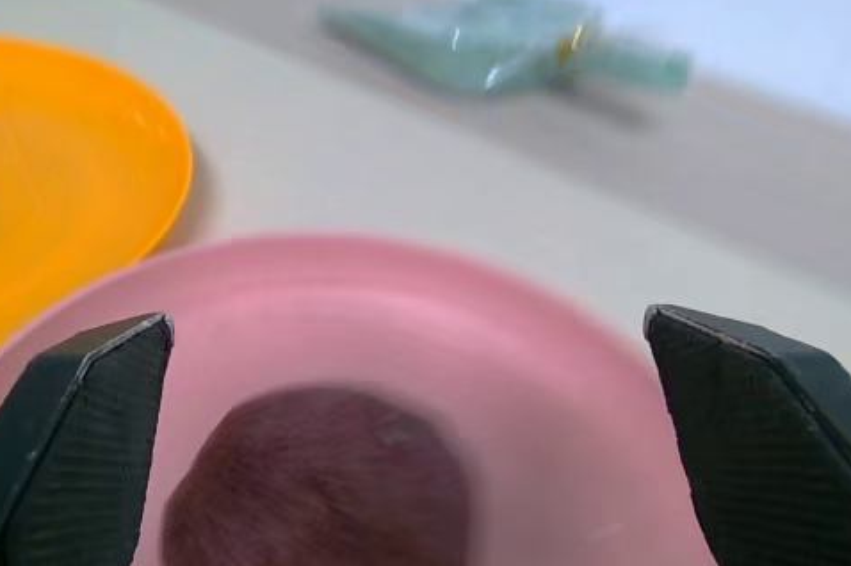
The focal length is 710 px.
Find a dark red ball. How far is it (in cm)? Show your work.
Pixel: (314, 540)
Endpoints: (162, 547), (469, 547)
Size in the image = 469 − 162 = 307 px
True size ≈ 6.3 cm
Distance from the camera = focal length × true size ÷ size in the image = 710 × 6.3 ÷ 307 = 14.6 cm
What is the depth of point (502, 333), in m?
0.219
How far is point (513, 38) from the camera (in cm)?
40.3
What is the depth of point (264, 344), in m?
0.209
